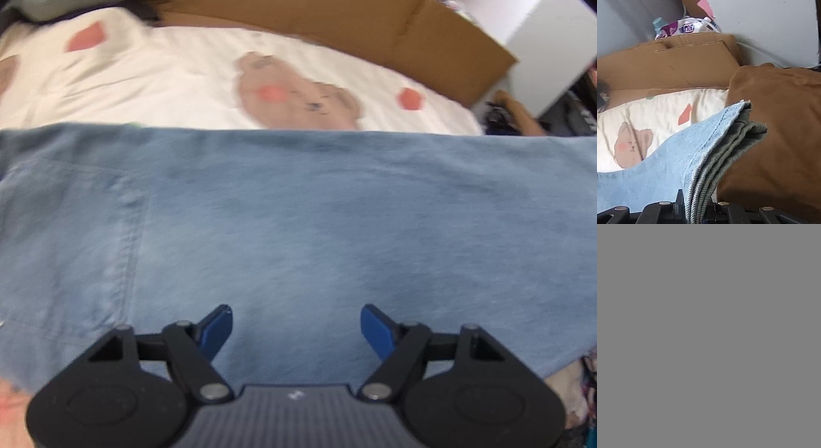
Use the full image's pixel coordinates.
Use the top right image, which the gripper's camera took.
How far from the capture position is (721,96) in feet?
2.009

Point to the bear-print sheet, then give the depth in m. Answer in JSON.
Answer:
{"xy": [631, 112], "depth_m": 0.768}

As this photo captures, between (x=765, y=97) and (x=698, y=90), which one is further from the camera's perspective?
(x=698, y=90)

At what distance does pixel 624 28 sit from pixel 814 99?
2.106 feet

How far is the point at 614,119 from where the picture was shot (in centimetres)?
78.9

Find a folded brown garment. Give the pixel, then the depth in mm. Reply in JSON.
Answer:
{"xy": [787, 135], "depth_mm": 369}

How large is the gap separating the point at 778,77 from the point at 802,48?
0.117 m

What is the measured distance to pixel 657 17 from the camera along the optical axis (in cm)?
71.1

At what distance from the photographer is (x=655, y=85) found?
0.804 metres

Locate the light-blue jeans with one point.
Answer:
[652, 162]

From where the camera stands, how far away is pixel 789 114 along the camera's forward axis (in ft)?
1.266

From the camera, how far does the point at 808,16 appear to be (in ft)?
1.221

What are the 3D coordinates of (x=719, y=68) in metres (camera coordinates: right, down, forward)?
(0.031, -0.122, 0.560)

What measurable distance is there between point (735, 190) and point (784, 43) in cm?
36.4

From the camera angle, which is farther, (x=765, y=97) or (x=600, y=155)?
(x=600, y=155)

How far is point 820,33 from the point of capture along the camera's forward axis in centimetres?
60.8

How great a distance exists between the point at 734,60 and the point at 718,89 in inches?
6.23

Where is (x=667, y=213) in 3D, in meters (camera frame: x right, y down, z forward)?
(-0.019, 0.047, 0.084)

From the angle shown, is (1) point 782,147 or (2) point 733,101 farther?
(2) point 733,101

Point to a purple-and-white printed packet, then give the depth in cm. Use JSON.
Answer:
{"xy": [685, 28], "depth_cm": 58.0}

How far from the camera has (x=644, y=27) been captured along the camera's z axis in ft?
2.219
